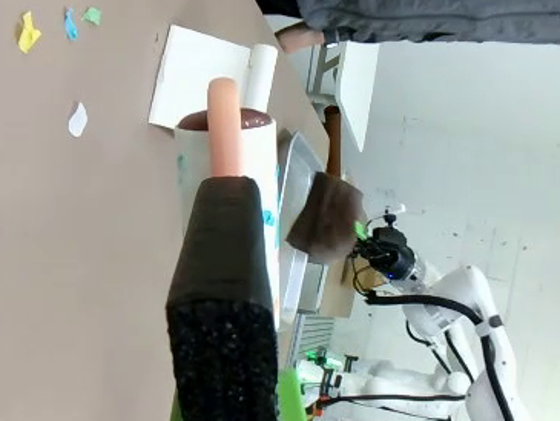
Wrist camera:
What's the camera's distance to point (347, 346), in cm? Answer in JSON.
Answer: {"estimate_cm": 379.7}
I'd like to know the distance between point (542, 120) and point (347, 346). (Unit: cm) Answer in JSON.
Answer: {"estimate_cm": 211.9}
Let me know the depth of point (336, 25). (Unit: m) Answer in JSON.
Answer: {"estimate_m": 0.923}
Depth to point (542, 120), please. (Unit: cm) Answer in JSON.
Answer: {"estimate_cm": 360.3}
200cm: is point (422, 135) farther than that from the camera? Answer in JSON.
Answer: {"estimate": true}
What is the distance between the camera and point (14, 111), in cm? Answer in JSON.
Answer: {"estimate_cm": 34.1}
